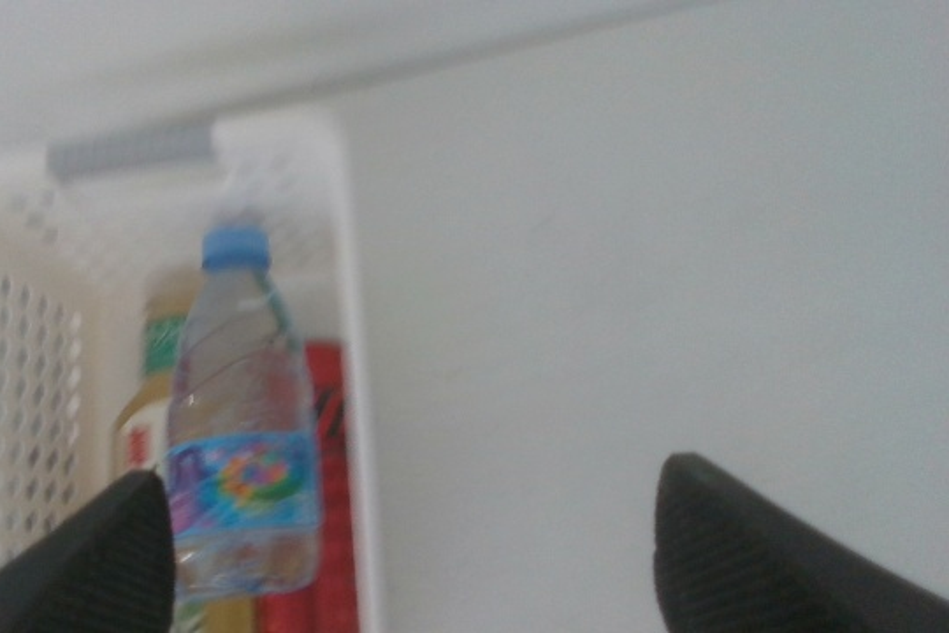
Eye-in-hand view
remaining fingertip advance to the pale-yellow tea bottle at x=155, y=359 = 0.28 m
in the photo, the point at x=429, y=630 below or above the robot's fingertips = below
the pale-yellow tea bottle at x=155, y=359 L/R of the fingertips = left
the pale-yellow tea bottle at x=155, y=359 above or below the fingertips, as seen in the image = above
